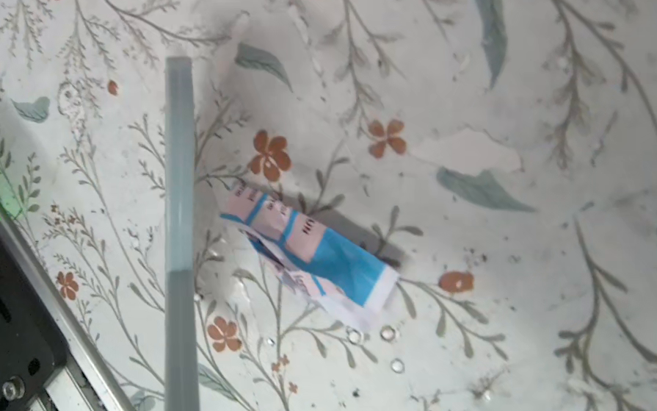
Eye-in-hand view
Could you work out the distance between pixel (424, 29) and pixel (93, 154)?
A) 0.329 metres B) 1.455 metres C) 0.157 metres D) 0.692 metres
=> C
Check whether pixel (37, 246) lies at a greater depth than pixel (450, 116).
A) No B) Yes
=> B
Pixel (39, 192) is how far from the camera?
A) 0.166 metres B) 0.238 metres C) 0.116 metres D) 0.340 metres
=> B
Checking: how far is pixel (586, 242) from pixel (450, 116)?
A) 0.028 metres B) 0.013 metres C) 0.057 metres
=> C
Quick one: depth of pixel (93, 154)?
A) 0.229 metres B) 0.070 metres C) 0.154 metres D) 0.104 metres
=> A
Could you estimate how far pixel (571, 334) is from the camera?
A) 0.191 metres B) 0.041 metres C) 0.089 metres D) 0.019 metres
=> A
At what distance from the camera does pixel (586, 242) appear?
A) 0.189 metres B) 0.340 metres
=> A
